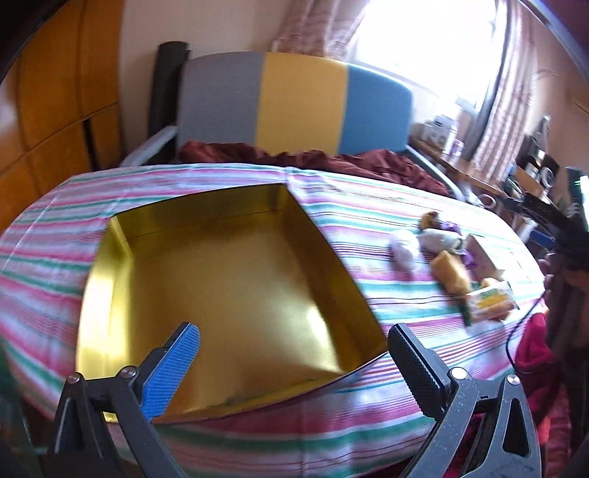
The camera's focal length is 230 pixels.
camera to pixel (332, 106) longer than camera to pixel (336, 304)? yes
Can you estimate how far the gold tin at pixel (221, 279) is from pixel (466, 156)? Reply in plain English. My estimate is 191.1 centimeters.
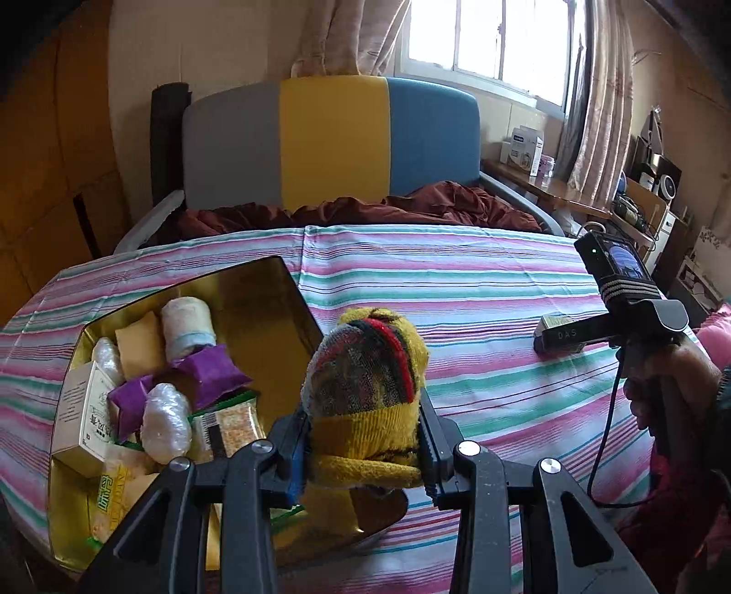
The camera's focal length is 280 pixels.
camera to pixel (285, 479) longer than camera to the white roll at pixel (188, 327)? no
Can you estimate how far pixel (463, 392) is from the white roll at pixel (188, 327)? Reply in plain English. My estimate is 26.3 centimeters.
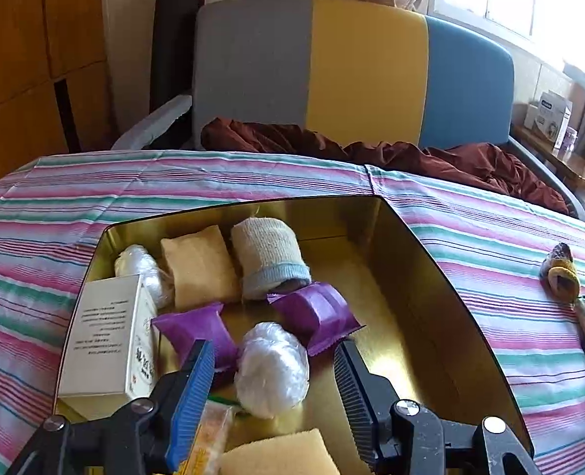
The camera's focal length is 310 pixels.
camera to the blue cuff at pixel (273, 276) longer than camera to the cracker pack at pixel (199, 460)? yes
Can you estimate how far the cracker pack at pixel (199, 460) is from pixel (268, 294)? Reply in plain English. My estimate is 12.9 centimeters.
